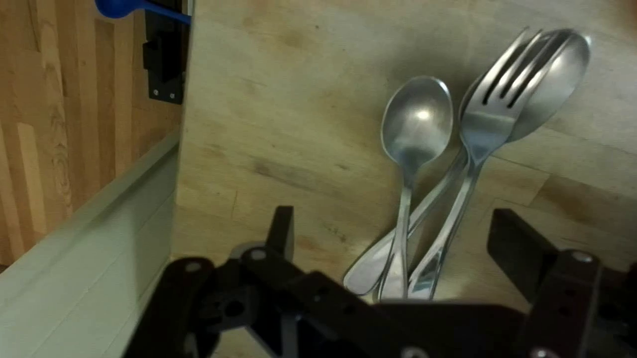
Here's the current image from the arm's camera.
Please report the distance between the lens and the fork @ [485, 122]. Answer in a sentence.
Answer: The range from the camera to the fork @ [485, 122] is 18 cm.
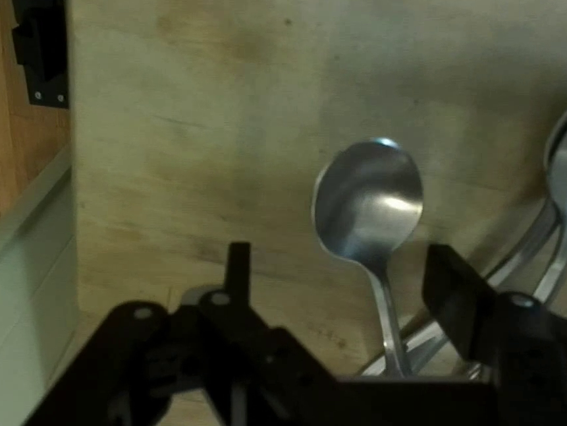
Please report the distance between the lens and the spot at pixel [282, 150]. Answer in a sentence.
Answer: The range from the camera to the spot at pixel [282, 150] is 15 cm.
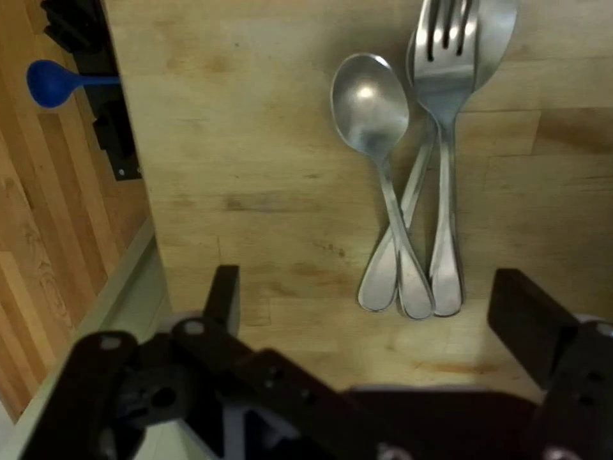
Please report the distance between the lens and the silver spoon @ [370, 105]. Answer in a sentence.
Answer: The range from the camera to the silver spoon @ [370, 105] is 22 cm.
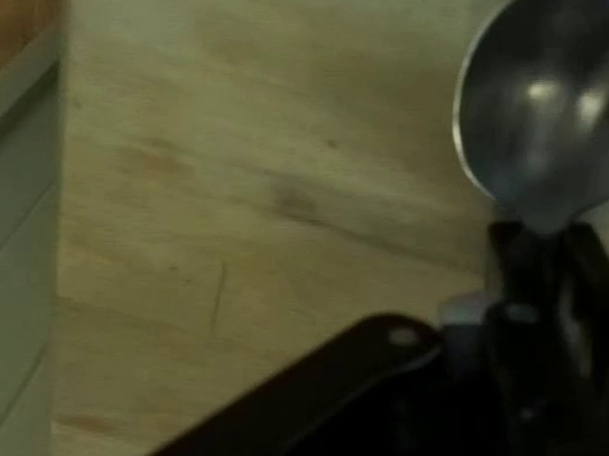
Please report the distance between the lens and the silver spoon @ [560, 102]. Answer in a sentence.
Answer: The range from the camera to the silver spoon @ [560, 102] is 14 cm.
